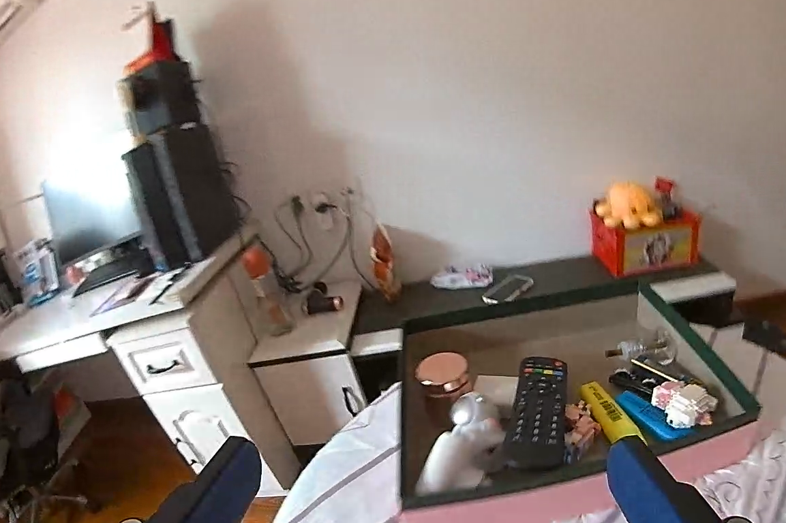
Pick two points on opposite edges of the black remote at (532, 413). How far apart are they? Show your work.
Actual span ≈ 4.1 cm
Endpoints: (512, 413), (564, 413)
Apparent span = 564 − 512 = 52 px
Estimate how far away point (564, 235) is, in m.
1.328
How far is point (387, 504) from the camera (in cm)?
30.9
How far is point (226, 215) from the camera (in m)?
1.137
